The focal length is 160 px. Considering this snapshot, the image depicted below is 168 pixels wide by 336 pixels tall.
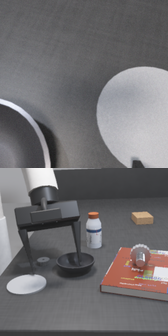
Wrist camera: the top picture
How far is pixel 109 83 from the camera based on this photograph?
13.9 centimetres

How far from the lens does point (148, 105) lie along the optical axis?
134mm

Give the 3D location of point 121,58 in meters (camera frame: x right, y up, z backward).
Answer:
(0.034, 0.024, -0.154)

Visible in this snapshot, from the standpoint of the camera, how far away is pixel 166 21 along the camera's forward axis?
0.564 ft

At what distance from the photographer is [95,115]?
0.133m

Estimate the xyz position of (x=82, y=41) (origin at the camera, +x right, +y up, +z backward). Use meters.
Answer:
(-0.002, 0.042, -0.158)

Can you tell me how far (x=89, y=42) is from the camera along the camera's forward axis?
0.159 meters

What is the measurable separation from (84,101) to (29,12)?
11.6cm

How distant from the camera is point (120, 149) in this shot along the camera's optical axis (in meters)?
0.121

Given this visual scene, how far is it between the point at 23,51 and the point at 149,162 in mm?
141

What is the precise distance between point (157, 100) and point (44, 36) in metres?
0.119

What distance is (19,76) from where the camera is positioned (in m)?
0.141

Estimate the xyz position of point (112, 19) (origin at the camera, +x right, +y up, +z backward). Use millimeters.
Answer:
(29, 68, -170)

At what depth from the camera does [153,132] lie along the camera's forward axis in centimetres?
12.7

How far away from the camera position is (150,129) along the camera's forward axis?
5.03 inches
